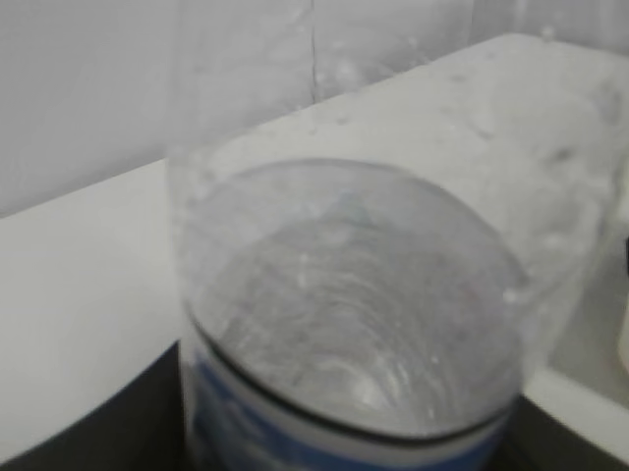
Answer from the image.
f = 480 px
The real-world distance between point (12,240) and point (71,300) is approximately 8.0 cm.
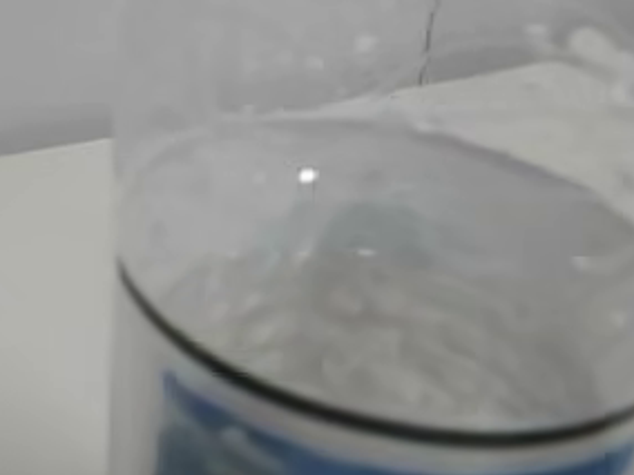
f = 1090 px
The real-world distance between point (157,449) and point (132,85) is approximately 35.4 cm.
